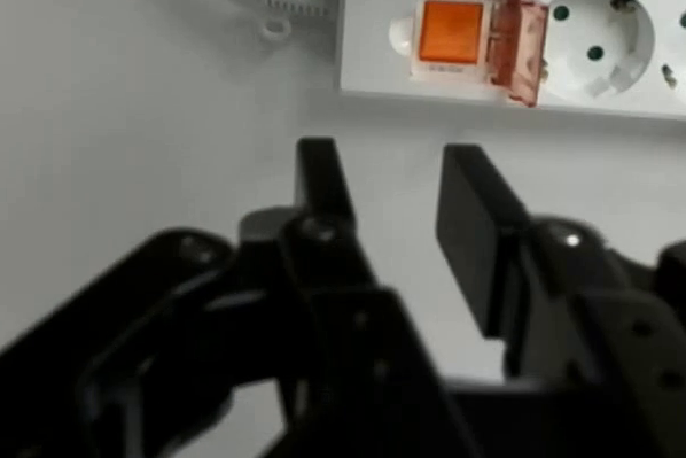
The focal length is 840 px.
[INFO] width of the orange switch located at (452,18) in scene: 2.1 cm
